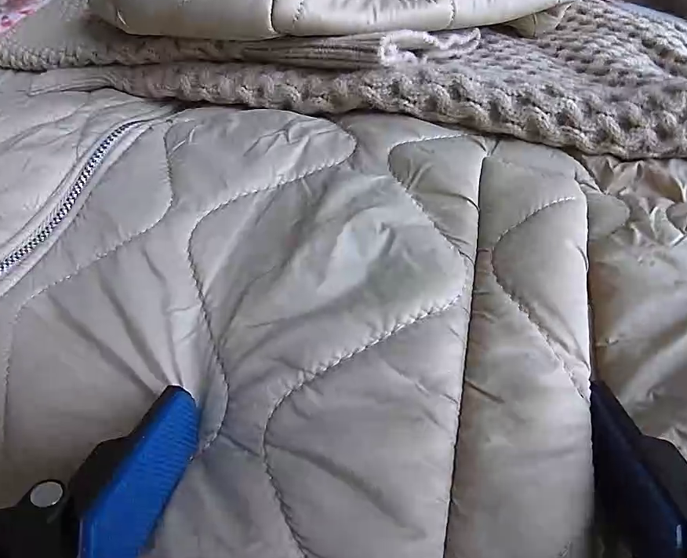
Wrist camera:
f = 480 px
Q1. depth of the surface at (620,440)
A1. approximately 3.1 inches

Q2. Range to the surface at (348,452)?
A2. approximately 3.5 inches

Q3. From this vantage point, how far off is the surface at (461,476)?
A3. approximately 3.3 inches

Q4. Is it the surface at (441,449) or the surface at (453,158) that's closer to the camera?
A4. the surface at (441,449)

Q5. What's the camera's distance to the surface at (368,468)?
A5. approximately 3.4 inches

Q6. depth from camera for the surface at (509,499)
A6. approximately 3.2 inches

